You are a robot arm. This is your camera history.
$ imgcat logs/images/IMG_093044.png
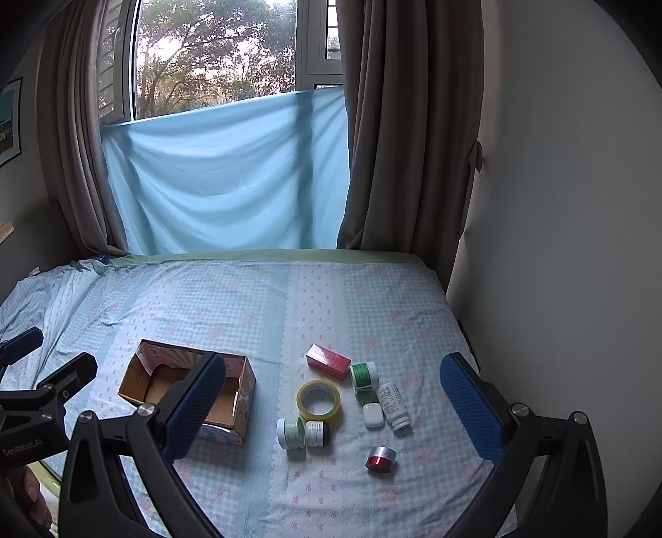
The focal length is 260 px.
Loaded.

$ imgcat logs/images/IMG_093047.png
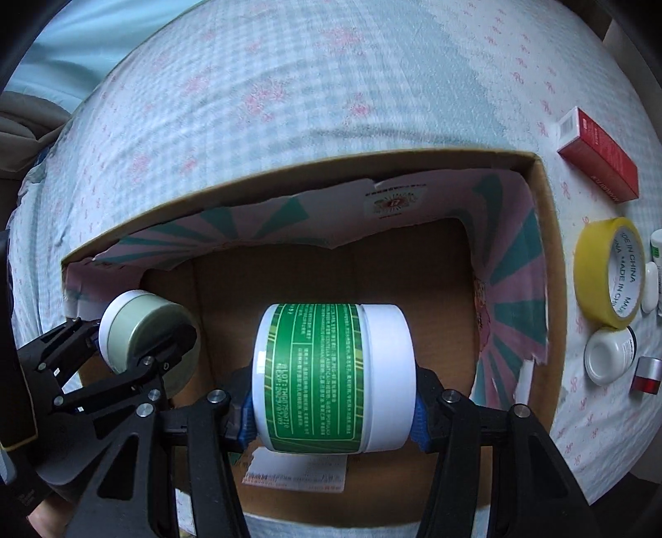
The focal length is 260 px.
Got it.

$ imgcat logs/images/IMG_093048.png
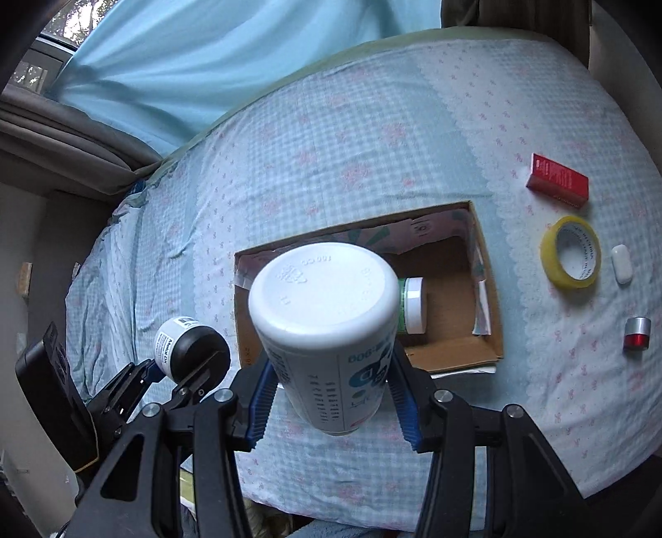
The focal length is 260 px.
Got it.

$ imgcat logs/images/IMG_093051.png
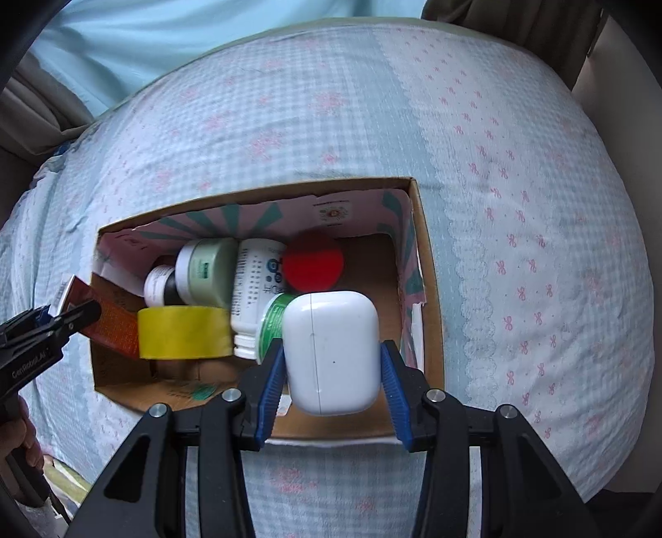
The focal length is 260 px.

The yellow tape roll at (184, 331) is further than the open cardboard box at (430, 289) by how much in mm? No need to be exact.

38 mm

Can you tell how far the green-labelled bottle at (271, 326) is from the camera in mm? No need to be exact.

195 mm

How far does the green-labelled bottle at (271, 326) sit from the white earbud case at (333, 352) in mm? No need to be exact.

103 mm

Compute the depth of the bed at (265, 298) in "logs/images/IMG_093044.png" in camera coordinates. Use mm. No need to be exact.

830 mm

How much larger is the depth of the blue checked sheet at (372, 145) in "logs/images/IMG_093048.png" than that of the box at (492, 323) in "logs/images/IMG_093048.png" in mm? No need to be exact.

185 mm

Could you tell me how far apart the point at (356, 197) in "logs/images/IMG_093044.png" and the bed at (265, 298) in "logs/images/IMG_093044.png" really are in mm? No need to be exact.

519 mm

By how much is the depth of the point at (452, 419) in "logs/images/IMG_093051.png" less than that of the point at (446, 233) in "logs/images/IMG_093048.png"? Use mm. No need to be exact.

254 mm

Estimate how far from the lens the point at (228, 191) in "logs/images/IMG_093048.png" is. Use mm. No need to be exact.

548 mm

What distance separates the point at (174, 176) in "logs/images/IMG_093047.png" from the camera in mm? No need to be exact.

214 mm

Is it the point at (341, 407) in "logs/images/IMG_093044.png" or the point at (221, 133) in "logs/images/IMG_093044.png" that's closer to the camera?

the point at (341, 407) in "logs/images/IMG_093044.png"

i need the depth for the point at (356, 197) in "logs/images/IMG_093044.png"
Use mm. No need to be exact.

965 mm

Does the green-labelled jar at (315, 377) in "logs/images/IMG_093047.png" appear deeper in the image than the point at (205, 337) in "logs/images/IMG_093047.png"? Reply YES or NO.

NO

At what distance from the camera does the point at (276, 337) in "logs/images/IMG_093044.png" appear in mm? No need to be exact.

713 mm

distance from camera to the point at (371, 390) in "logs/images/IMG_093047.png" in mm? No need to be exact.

81 mm

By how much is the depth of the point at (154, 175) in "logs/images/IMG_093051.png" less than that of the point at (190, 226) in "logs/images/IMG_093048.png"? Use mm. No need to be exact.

276 mm

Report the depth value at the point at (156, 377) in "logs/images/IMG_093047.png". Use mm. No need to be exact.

102 mm

